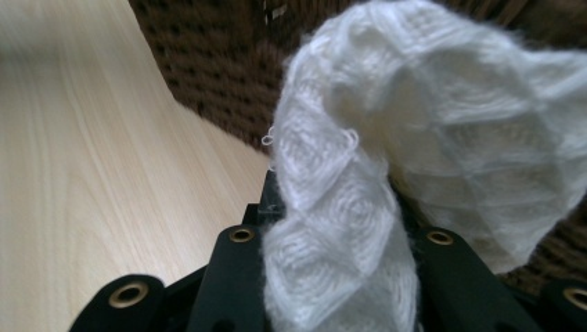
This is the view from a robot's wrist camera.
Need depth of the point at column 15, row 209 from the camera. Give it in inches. 6.4
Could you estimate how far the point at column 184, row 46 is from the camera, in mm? 155
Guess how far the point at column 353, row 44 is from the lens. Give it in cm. 6.5
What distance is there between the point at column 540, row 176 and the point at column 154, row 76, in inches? 9.3
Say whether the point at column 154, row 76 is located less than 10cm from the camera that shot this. nope
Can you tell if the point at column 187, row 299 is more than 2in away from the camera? yep
